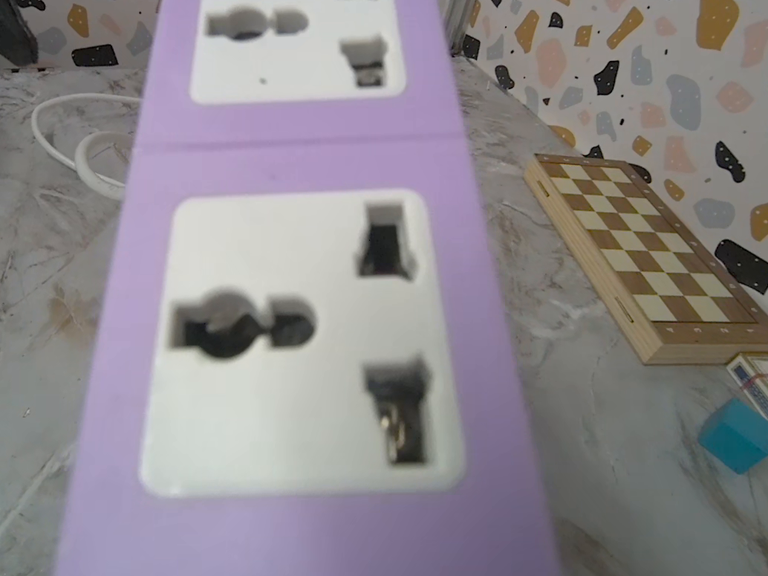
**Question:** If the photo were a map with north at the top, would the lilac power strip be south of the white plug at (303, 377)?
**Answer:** yes

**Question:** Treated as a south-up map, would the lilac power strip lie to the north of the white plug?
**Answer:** yes

